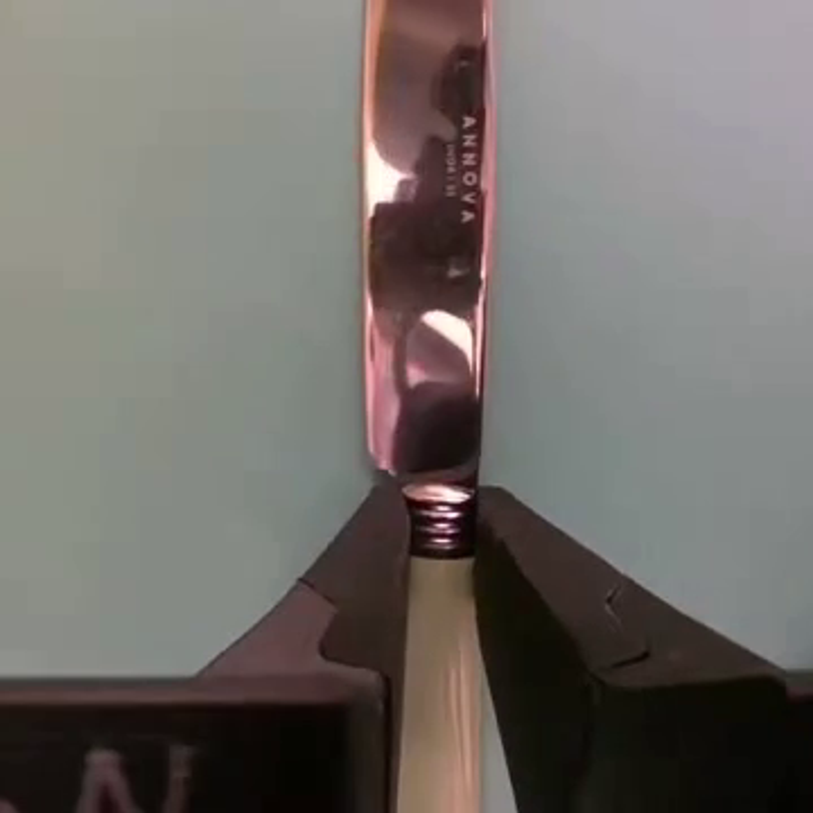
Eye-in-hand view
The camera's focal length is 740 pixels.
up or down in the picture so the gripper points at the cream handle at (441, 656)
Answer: down
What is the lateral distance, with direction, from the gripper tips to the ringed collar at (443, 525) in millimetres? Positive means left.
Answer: 2
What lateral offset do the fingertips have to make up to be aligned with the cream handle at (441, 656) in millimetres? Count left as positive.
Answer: 2
